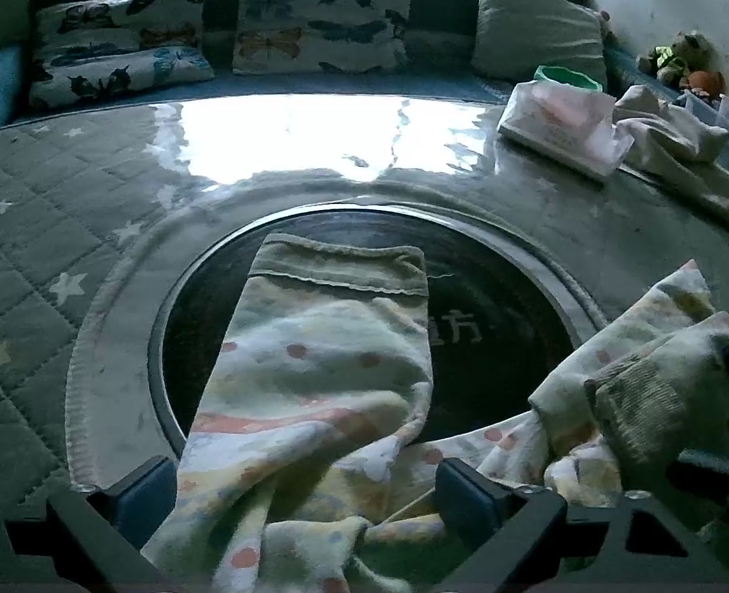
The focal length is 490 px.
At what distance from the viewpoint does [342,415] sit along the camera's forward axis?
0.198 m

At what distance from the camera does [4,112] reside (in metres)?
1.096

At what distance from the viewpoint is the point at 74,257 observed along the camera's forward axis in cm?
27.2

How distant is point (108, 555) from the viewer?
63 millimetres

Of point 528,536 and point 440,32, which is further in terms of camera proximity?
point 440,32

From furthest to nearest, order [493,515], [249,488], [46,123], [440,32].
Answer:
[440,32]
[46,123]
[249,488]
[493,515]

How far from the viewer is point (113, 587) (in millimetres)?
56

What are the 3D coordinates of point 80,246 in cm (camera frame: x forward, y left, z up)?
(27.9, 18.2, 3.6)

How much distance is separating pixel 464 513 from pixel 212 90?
145.9 cm

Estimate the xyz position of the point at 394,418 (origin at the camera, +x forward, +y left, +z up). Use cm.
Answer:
(21.3, -1.4, -5.3)

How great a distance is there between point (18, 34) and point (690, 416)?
6.859 ft

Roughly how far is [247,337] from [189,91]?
1.319 metres

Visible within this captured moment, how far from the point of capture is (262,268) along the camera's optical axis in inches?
10.89

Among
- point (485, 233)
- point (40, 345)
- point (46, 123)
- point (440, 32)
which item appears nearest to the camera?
point (40, 345)

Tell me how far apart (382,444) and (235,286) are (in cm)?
13.1

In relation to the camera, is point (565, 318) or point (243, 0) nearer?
point (565, 318)

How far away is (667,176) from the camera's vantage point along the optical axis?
18.13 inches

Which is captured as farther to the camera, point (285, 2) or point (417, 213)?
point (285, 2)

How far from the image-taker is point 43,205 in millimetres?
311

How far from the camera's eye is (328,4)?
146.6 cm

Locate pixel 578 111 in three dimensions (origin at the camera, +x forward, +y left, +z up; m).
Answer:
(0.421, -0.210, 0.181)

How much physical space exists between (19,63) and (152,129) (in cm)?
134.3

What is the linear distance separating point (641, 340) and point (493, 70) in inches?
67.61
